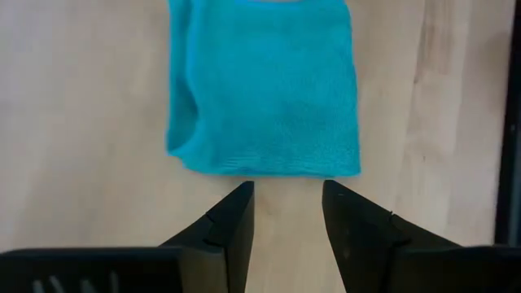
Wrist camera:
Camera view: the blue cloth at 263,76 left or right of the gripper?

left

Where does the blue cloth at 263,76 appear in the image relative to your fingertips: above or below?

above

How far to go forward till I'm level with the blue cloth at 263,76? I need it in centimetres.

12.6 centimetres

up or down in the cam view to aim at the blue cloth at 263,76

up

